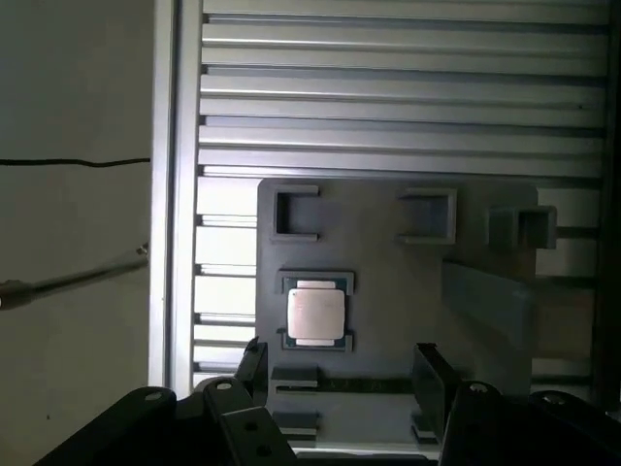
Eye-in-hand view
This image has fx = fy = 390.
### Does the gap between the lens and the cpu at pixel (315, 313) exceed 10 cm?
yes

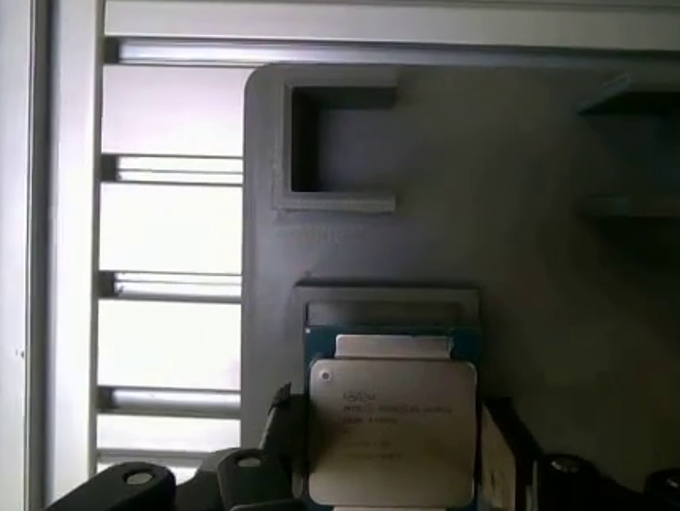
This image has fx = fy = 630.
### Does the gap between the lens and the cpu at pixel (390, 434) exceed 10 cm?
yes

